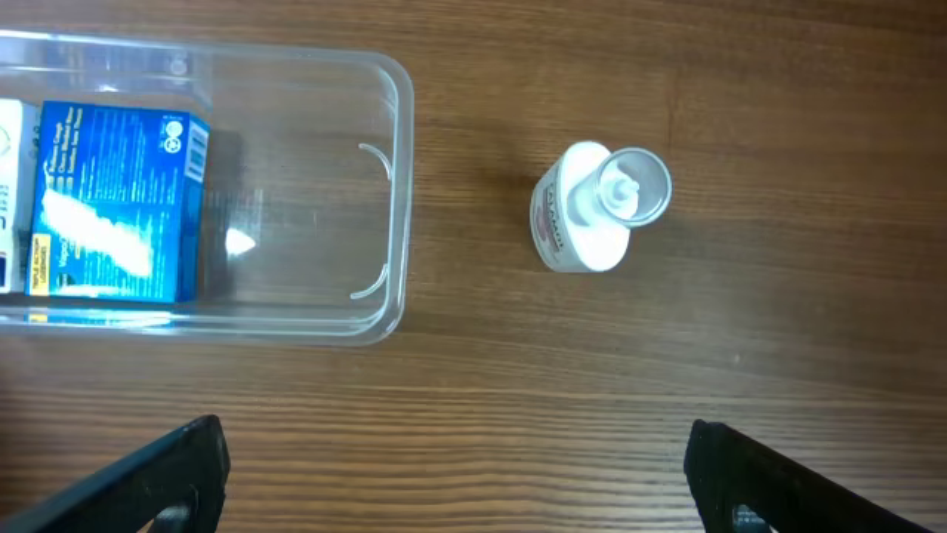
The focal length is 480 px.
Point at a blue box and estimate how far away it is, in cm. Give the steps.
Location: (123, 154)
Edges: (110, 298), (125, 109)
Apparent size = √((125 - 110)² + (298 - 109)²) = 190 px
Real size ≈ 10.7 cm
Distance = focal length × real size / apparent size = 480 × 10.7 / 190 = 27.0 cm
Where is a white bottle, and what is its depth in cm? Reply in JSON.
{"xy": [602, 190], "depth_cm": 18.3}
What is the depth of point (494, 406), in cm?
31.4
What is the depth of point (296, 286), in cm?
30.9
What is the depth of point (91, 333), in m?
0.30
